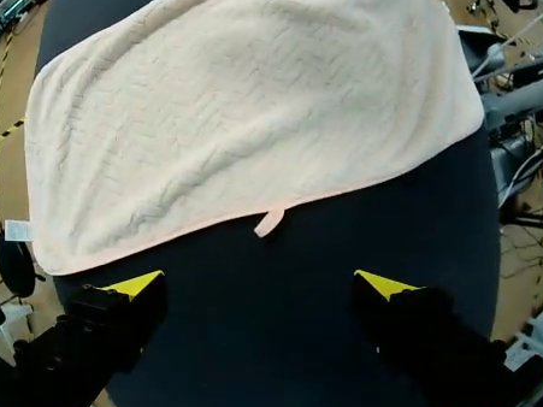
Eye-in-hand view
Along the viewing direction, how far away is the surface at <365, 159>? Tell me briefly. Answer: Maybe 26.8cm.
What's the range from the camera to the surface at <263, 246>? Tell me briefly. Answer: I'd estimate 26.8cm.
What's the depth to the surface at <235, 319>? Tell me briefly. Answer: It's about 26.8cm away.
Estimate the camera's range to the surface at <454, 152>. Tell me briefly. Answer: Somewhere near 27.4cm.
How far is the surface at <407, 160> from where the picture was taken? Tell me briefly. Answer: Its depth is about 27.0cm.
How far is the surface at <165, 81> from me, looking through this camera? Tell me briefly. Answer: The camera is 24.7cm from the surface at <165, 81>.
